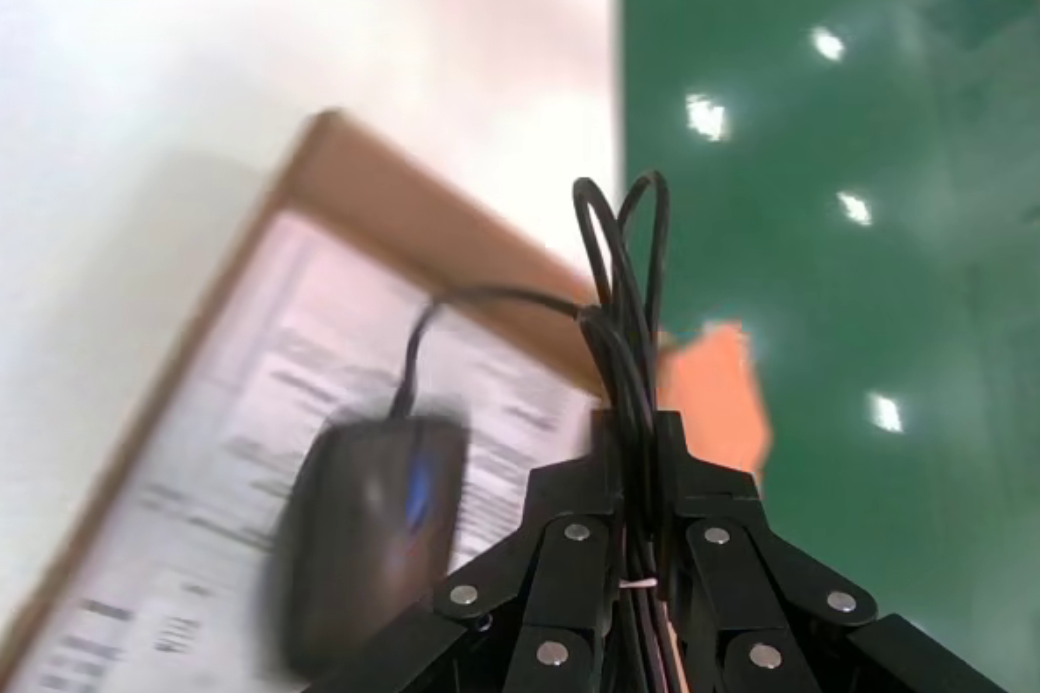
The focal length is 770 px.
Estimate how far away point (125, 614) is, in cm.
23.6
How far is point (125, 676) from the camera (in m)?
0.23
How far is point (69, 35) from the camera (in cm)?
27.7
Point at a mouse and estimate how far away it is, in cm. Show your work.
Pixel: (369, 532)
Edges: (325, 429), (460, 501)
Size in the image = sqrt((460 - 325)^2 + (501 - 429)^2) = 153 px
Actual size ≈ 5.4 cm
Distance from the camera = focal length * actual size / size in the image = 770 * 5.4 / 153 = 27.2 cm
